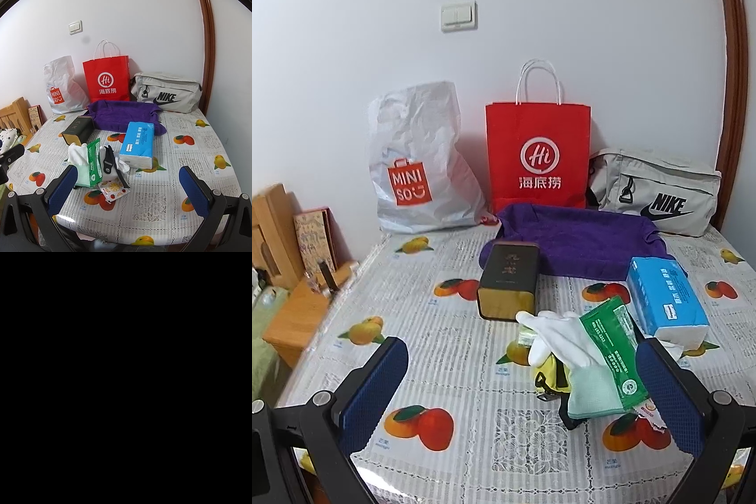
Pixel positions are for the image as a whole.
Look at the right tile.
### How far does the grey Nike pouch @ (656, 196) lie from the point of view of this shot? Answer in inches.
In this image, the depth of the grey Nike pouch @ (656, 196) is roughly 22.5 in.

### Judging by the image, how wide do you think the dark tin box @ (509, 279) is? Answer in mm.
The breadth of the dark tin box @ (509, 279) is about 78 mm.

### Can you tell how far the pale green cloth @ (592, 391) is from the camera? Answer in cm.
The distance from the camera to the pale green cloth @ (592, 391) is 26.1 cm.

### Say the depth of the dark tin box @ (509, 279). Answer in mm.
Seen from the camera, the dark tin box @ (509, 279) lies at a depth of 373 mm.

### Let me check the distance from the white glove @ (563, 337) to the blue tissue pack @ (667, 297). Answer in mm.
The real-world distance between the white glove @ (563, 337) and the blue tissue pack @ (667, 297) is approximately 168 mm.

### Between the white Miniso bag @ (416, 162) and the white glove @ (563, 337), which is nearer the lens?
From the camera's viewpoint, the closer of the white glove @ (563, 337) and the white Miniso bag @ (416, 162) is the white glove.

